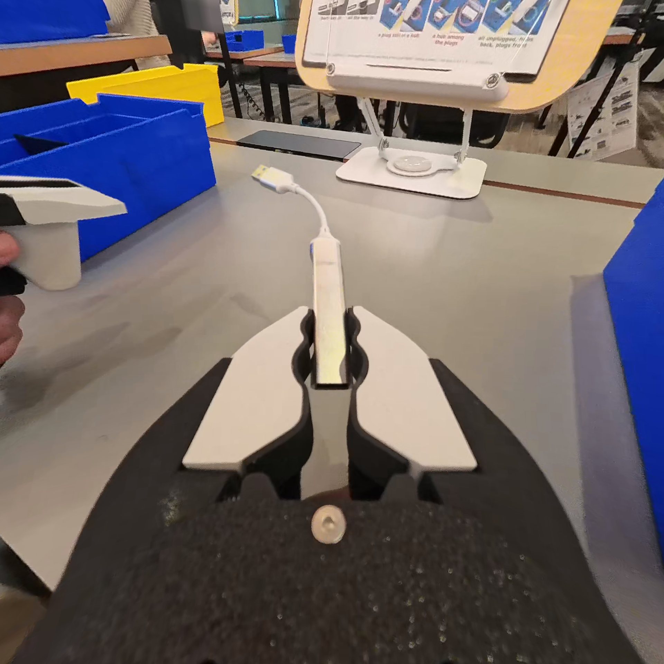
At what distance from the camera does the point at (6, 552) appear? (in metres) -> Estimated at 0.210 m.
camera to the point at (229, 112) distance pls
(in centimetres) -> The camera is 332.1 cm from the point at (229, 112).
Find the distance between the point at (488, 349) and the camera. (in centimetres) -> It's about 22.4 cm away.
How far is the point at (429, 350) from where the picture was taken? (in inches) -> Somewhere near 8.9 in.
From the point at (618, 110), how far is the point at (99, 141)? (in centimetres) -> Close to 245.1 cm.
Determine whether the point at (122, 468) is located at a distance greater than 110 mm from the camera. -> no
